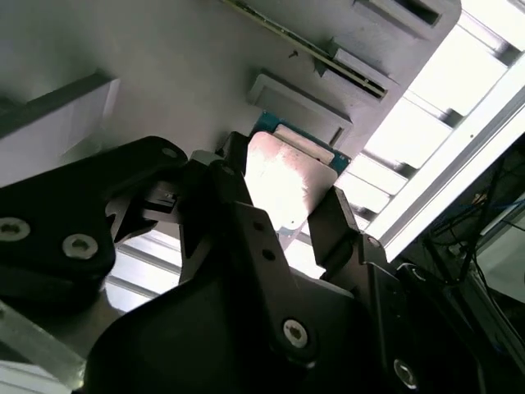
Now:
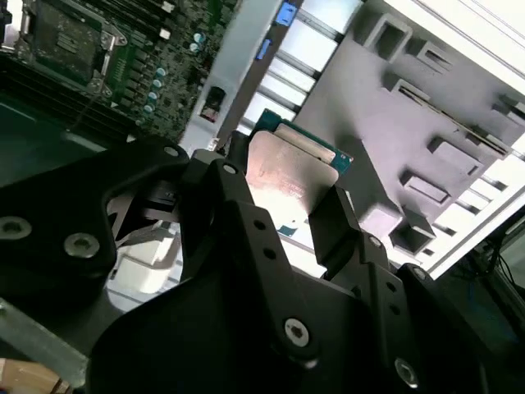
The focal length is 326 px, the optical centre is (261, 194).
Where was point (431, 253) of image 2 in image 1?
hidden
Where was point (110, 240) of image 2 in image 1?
on the gripper
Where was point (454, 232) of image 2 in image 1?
hidden
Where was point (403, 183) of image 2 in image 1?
hidden
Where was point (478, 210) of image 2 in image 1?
[376, 213]
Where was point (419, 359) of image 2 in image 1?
on the gripper
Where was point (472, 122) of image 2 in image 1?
[323, 33]
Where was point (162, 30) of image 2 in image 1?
out of view
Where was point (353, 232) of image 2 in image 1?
on the gripper
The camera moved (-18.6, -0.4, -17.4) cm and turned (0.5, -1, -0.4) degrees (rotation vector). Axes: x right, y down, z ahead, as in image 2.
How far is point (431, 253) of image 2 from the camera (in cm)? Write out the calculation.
Same point in image 1: hidden, so can't triangulate
Estimated depth ≈ 44.1 cm
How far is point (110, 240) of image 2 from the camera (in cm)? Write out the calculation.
Same point in image 1: it moves with the camera, so can't triangulate
Estimated depth ≈ 6.9 cm
